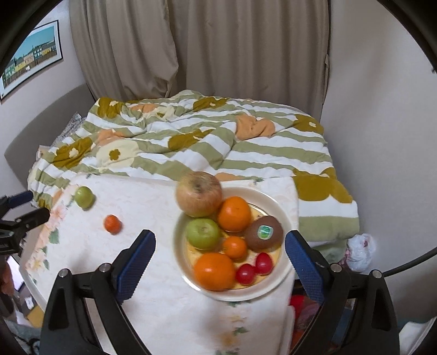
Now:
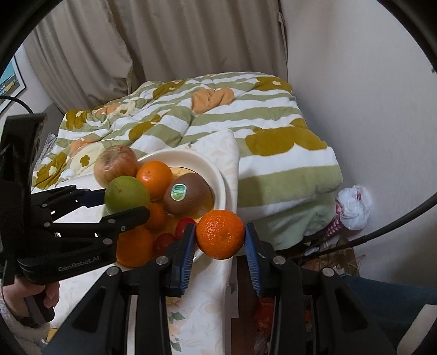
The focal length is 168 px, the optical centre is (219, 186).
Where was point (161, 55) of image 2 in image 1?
[206, 67]
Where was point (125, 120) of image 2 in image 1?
[164, 125]
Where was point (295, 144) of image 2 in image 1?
[330, 195]
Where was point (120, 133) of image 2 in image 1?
[156, 137]
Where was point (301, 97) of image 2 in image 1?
[330, 141]
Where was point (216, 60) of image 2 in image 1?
[258, 86]
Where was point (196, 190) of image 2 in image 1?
[277, 232]
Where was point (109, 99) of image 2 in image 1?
[144, 96]
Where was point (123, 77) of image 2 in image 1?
[165, 79]
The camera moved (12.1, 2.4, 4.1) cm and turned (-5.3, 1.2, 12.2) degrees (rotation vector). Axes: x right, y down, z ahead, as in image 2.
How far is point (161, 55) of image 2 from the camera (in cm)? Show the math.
Same point in image 1: (206, 67)
Lens distortion: too large to triangulate
Estimated depth ≈ 93.7 cm
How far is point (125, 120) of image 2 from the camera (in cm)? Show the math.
Same point in image 1: (164, 125)
Lens distortion: too large to triangulate
Estimated depth ≈ 76.2 cm
